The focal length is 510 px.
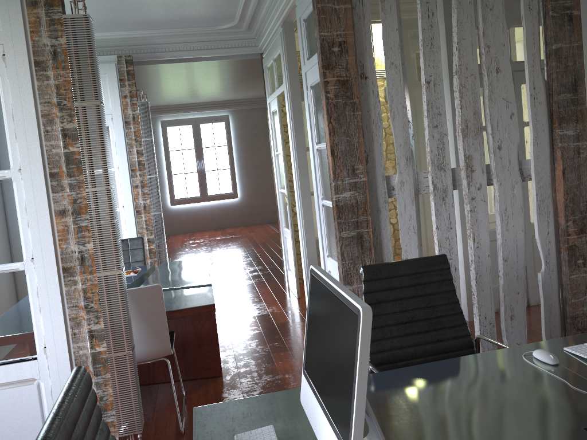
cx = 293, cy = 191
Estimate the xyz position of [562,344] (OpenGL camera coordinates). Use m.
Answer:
(1.01, -0.58, -1.92)

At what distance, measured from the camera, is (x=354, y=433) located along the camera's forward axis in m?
1.06

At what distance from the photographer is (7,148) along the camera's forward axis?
2335 millimetres

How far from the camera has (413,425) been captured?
147cm

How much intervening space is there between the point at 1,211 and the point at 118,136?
3.13 meters

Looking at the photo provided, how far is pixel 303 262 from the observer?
16.0 ft

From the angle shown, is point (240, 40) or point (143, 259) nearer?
point (143, 259)

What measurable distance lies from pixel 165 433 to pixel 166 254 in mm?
2686

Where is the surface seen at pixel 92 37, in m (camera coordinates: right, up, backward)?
(-0.93, 0.72, -2.35)

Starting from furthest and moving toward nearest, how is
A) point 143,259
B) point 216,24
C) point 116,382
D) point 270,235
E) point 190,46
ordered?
point 270,235
point 190,46
point 216,24
point 143,259
point 116,382

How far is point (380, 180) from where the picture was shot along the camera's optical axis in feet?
8.52

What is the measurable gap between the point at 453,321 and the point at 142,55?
460 centimetres

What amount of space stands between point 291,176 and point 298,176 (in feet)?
4.22

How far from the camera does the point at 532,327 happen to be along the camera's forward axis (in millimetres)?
4020

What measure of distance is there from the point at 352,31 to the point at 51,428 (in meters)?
2.07

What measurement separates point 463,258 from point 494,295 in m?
0.52

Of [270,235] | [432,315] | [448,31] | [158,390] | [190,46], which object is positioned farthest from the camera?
[270,235]

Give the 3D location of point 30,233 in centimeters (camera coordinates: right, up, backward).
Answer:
(-122, -19, -235)

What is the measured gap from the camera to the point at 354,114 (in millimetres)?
2512

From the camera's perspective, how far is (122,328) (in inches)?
94.9

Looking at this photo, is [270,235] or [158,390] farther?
[270,235]

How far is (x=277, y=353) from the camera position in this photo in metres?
4.04

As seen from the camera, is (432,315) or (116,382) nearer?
(432,315)
